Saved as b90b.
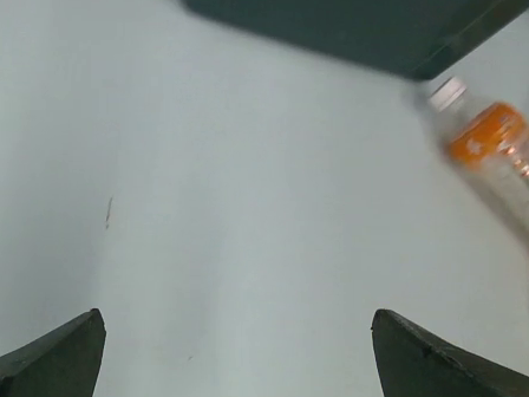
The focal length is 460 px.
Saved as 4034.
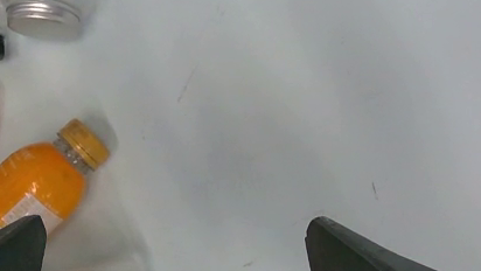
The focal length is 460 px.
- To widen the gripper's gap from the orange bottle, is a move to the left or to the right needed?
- Right
